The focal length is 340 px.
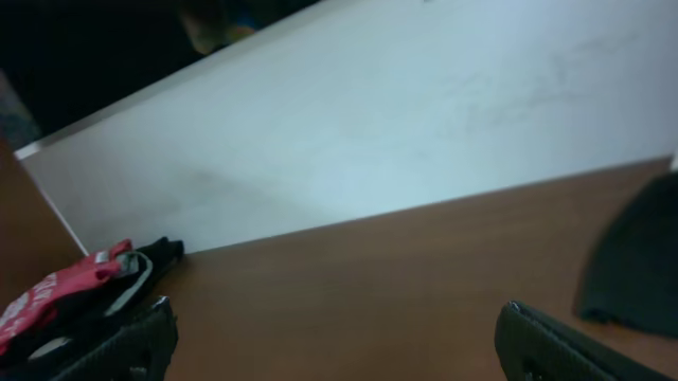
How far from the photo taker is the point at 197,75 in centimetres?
66.1

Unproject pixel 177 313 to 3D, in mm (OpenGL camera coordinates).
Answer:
(-274, -216, -591)

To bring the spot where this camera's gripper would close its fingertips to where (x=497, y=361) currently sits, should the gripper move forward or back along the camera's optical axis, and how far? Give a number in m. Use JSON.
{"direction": "forward", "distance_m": 0.209}

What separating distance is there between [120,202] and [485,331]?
87.0cm

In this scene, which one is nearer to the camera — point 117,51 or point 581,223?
point 581,223

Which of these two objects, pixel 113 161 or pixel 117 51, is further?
pixel 113 161

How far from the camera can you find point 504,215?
0.514 m

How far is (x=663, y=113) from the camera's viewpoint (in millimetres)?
487

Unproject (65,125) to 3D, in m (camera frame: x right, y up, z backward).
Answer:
(-0.642, 0.151, -0.807)

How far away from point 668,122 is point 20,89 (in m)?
1.265

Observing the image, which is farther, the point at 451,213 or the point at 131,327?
the point at 451,213

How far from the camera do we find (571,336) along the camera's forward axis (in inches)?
2.76

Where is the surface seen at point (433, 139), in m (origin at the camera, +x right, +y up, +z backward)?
(0.168, 0.086, -0.589)

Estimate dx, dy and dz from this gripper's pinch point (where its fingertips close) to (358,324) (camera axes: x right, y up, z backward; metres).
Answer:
(0.027, -0.127, -0.316)

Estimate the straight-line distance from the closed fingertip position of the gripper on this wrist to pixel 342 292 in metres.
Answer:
0.401

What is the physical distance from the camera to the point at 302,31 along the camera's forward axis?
1.890 ft

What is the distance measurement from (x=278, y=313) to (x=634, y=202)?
1.561 feet

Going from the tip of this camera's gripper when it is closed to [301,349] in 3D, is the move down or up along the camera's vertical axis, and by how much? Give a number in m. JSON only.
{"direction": "down", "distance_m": 0.155}

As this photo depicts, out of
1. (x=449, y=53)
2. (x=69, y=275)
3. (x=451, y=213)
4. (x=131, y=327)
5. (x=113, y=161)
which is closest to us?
(x=131, y=327)

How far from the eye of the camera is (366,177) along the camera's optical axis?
65.1 centimetres

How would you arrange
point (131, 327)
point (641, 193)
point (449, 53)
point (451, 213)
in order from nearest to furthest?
1. point (131, 327)
2. point (641, 193)
3. point (449, 53)
4. point (451, 213)

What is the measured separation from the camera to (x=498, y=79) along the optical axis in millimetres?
527

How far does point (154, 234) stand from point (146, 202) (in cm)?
9.0

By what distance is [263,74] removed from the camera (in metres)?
0.625

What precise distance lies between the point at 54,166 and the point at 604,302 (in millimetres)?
1127

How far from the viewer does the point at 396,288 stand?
0.448m

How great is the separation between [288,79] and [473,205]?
1.274 feet
